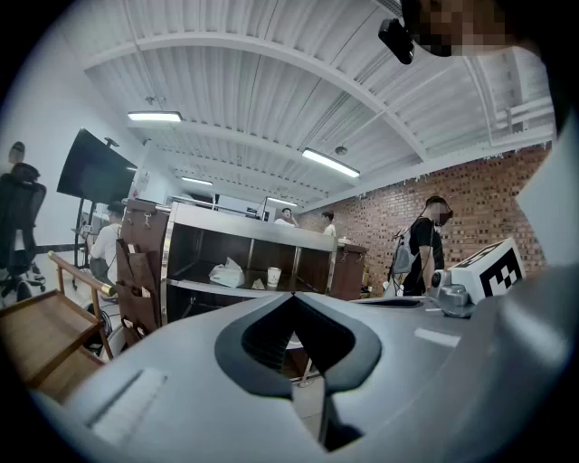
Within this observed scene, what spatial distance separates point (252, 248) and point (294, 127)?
2.156m

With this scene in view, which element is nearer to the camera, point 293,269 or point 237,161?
point 293,269

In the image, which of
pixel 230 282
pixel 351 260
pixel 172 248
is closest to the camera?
pixel 172 248

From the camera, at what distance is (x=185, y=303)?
0.665 m

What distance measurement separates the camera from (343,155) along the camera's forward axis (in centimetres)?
248.7

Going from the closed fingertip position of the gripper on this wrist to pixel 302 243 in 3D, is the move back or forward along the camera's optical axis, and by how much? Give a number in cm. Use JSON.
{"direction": "forward", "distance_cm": 48.7}

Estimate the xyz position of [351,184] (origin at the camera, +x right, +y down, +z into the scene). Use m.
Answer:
(1.629, -1.161, 3.363)

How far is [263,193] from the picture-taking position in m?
4.964

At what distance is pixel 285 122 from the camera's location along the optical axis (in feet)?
6.243

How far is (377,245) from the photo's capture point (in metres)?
2.387

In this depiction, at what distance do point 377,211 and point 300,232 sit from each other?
2.667 meters

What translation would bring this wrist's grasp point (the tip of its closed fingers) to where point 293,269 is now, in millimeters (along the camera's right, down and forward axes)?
(19, 266, 915)

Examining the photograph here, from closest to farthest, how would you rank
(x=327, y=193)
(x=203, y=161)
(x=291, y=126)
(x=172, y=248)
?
(x=172, y=248) < (x=291, y=126) < (x=203, y=161) < (x=327, y=193)

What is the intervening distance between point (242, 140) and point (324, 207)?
309.3 centimetres

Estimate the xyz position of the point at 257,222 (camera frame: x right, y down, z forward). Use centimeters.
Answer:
(-13.0, -2.2, 53.2)

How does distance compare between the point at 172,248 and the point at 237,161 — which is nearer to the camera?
the point at 172,248

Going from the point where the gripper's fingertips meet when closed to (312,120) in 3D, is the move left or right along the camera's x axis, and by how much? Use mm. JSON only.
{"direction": "right", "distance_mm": 341}

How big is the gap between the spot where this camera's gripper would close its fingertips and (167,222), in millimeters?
582

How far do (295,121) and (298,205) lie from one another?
3164 millimetres

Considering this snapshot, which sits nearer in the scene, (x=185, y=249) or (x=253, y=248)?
(x=185, y=249)

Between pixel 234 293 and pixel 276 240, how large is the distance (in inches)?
11.12

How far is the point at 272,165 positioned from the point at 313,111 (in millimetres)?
1938

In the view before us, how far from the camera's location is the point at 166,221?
1.391 ft

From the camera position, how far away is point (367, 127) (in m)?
1.639

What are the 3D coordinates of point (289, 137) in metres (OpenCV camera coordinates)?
(-0.002, -1.693, 2.276)

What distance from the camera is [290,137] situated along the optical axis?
2249 millimetres

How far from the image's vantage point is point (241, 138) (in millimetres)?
2253
